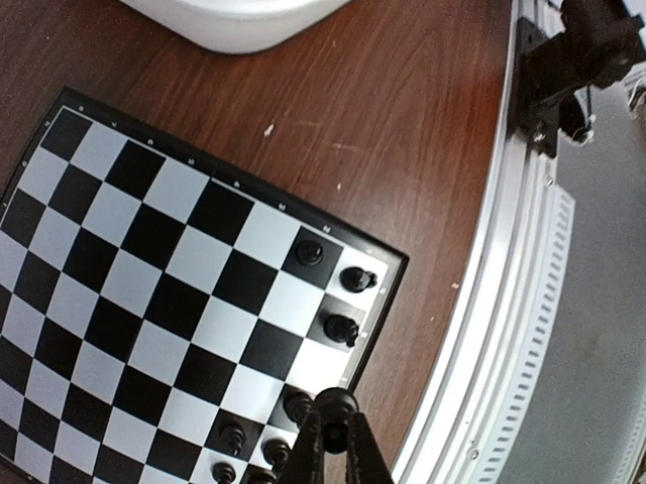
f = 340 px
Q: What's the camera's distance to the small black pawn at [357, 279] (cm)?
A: 21.1 centimetres
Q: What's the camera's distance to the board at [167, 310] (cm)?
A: 18.4 centimetres
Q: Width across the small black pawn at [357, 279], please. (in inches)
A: 0.6 inches
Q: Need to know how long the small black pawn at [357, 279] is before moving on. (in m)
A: 0.024 metres
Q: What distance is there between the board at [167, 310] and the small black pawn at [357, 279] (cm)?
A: 11.8 centimetres
